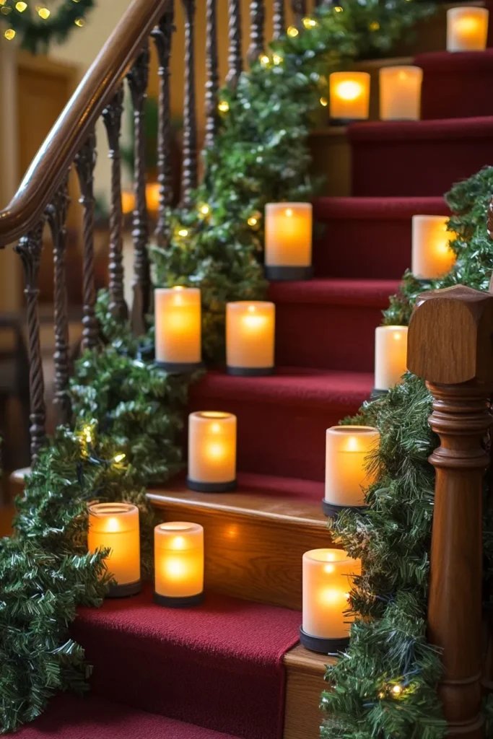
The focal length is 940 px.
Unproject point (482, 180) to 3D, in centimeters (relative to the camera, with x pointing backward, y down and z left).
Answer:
(-216, -44, -54)

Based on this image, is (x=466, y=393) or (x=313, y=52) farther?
(x=313, y=52)

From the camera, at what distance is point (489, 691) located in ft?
4.84

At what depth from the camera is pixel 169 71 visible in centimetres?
269

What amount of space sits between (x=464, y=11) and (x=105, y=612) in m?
2.08

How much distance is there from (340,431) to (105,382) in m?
0.71

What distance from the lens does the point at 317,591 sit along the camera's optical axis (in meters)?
1.76

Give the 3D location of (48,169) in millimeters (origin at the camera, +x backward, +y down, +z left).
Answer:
(-2287, -489, 484)

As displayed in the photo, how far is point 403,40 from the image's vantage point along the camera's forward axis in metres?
3.14

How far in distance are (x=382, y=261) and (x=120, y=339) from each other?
30.7 inches

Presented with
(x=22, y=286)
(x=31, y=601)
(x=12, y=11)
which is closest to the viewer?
(x=31, y=601)

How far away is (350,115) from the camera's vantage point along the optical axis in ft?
9.44

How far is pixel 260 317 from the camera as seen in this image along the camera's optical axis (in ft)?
7.93

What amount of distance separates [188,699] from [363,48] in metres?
2.14

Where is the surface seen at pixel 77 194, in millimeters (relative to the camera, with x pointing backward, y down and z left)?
(-7926, -1480, 1428)

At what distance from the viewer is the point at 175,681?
6.17ft

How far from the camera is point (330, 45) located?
9.62 ft

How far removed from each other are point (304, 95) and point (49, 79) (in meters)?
5.26

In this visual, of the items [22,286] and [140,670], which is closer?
[140,670]

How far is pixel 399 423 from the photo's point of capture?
5.27 feet

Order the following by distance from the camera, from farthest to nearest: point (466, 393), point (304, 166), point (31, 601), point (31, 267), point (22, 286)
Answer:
1. point (22, 286)
2. point (304, 166)
3. point (31, 267)
4. point (31, 601)
5. point (466, 393)

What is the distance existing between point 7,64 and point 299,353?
5.44 meters
